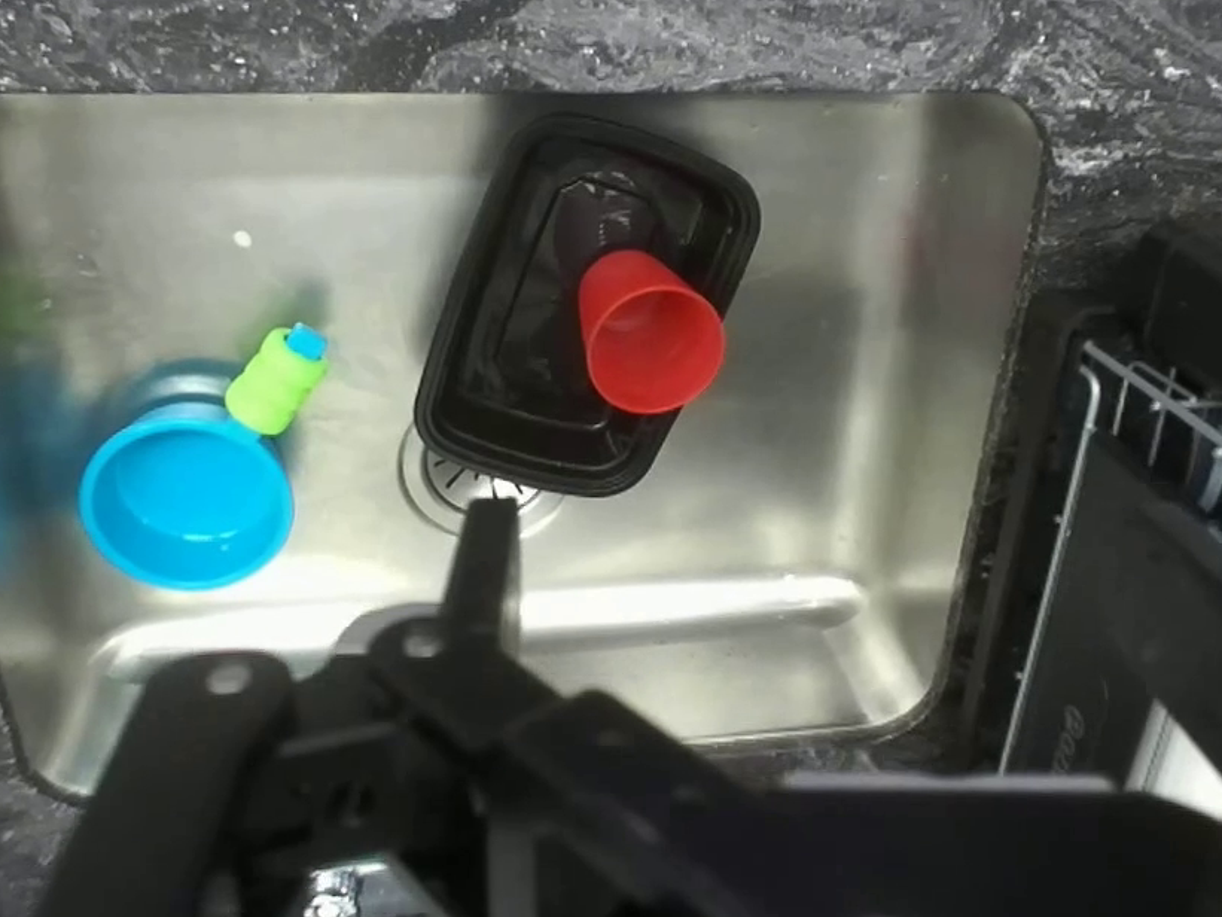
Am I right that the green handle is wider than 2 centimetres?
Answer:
Yes
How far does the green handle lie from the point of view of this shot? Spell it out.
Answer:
Sixty-three centimetres
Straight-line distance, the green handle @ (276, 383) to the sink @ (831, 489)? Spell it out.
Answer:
Thirty-eight centimetres
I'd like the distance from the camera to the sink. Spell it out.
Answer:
Seventy-six centimetres
